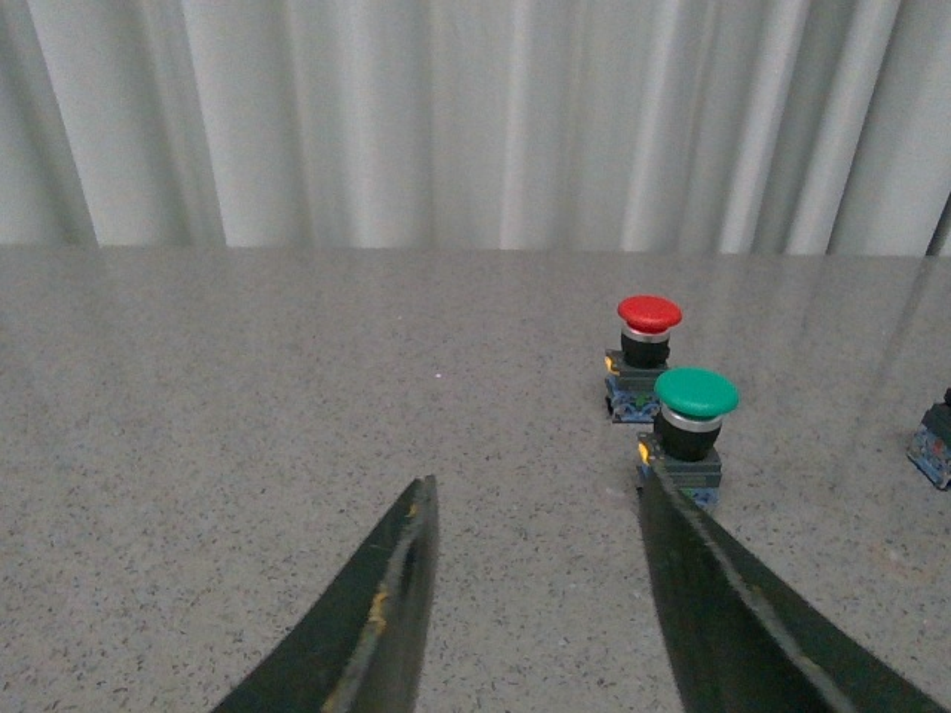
(1) With respect to the gripper, is the green switch near (690, 431) located on the left or on the right? Answer in JSON.
Solution: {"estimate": "right"}
(2) With respect to the gripper, is the red switch near (641, 354) located on the left or on the right? Answer in JSON.
Solution: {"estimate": "right"}
(3) If the hand keeps moving straight where it points, how far until the fingertips are level with the red switch near (641, 354) (cm)? Answer in JSON.
Solution: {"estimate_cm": 23.6}
(4) How deep is the green switch near (690, 431) relative to the fingertips, in the gripper's pointing direction (cm)? Answer in JSON.
Solution: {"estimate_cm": 14.6}
